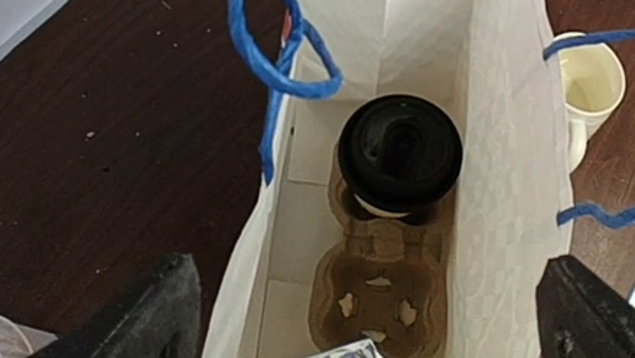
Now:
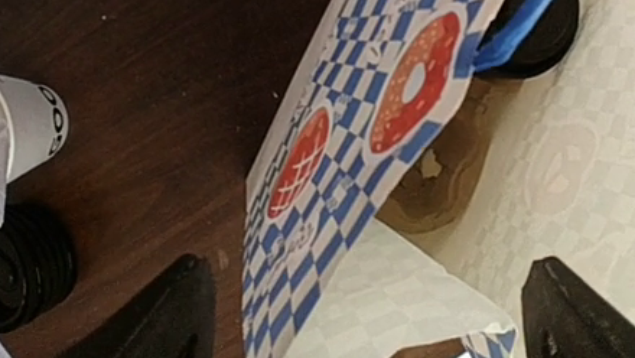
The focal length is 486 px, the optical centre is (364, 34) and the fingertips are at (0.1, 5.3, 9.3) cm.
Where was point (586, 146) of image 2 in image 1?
[481, 228]
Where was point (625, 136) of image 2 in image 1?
[497, 204]
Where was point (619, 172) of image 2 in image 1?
[501, 231]
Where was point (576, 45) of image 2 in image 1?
[462, 157]
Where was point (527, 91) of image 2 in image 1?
[445, 212]
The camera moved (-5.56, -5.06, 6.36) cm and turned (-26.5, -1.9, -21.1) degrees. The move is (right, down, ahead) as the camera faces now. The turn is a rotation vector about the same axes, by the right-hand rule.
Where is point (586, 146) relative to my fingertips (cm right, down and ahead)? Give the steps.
Match in image 1: (481, 228)
Lens distortion: too large to triangulate
Depth: about 21.7 cm
Right of the camera: about 10.9 cm
Down from the camera: about 5.5 cm
From the fingertips = (right, down, depth) - fingertips = (10.9, 5.5, 21.7) - (0.1, 5.3, 9.3) = (10.8, 0.2, 12.4) cm
Would closing now pinch that exact spot? no
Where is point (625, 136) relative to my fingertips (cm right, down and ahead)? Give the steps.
Match in image 1: (497, 204)
Lens distortion: too large to triangulate
Depth: about 19.5 cm
Right of the camera: about 11.8 cm
Down from the camera: about 4.6 cm
From the fingertips = (right, down, depth) - fingertips = (11.8, 4.6, 19.5) - (0.1, 5.3, 9.3) = (11.7, -0.7, 10.2) cm
Would closing now pinch that exact spot? no
